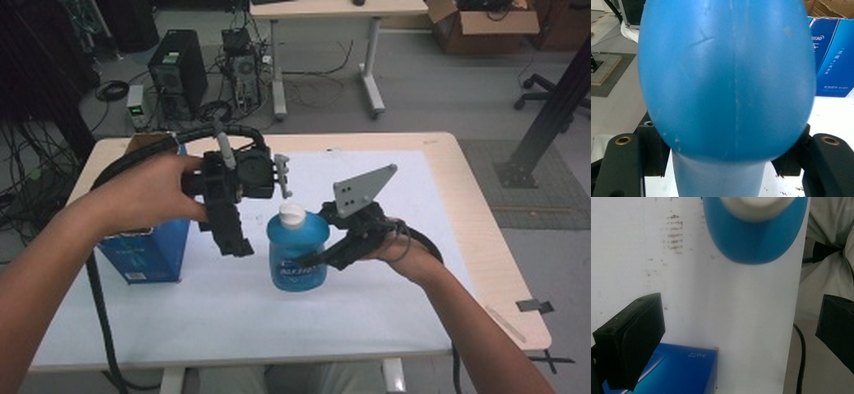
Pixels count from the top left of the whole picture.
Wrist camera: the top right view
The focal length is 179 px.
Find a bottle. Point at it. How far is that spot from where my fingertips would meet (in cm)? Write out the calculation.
Where the fingertips would meet: at (712, 108), depth ≈ 11.2 cm
Bottle: at (727, 82), depth ≈ 4.8 cm
Ahead = object depth − fingertip depth = 4.8 − 11.2 = -6.4 cm
Right of the fingertips ≈ -0.1 cm
Down from the fingertips ≈ -1.1 cm
Straight-line distance = √(ahead² + right² + down²) = √((-6.4)² + (-0.1)² + (-1.1)²) = 6.5 cm
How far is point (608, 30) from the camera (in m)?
2.099
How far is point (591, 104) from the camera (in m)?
1.250
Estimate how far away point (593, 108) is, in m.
1.221
